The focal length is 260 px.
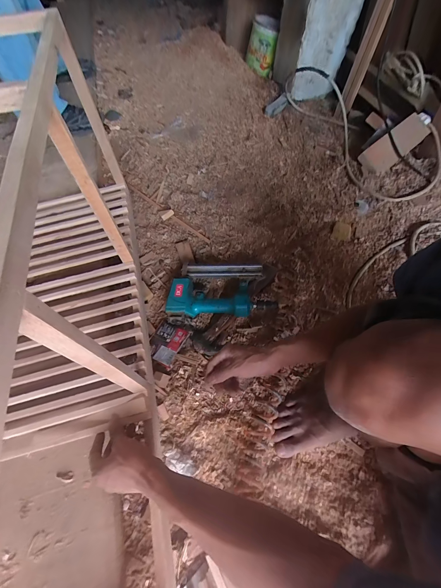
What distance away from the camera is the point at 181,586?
1.364ft

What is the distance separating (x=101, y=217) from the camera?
47.7 centimetres

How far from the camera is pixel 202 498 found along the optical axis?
317 mm

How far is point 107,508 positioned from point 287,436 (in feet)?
1.10

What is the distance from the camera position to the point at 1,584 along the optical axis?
376 millimetres

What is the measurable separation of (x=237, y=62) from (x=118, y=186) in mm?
1084

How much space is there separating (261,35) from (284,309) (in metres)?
1.39

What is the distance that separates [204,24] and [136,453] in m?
2.13

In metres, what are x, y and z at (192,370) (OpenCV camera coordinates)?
(-0.061, 0.170, 0.574)

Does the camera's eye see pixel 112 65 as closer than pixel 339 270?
No

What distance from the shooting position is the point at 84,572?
383 millimetres

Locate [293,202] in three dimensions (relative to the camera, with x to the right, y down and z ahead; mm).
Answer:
(241, -301, 849)

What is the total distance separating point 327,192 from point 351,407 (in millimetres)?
829

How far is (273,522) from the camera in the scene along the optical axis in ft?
0.96

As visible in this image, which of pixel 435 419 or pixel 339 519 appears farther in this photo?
pixel 339 519

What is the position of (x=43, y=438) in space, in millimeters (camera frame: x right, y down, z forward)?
(-308, 252, 450)

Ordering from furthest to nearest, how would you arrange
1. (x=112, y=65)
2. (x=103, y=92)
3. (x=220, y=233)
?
(x=112, y=65), (x=103, y=92), (x=220, y=233)

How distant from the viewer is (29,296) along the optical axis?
190 mm

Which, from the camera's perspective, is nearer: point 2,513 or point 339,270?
point 2,513

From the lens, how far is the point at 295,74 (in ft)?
3.73

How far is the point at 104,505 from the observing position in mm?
423

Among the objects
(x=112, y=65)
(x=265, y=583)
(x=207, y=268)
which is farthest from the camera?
(x=112, y=65)

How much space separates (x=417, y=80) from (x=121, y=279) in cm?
119.5
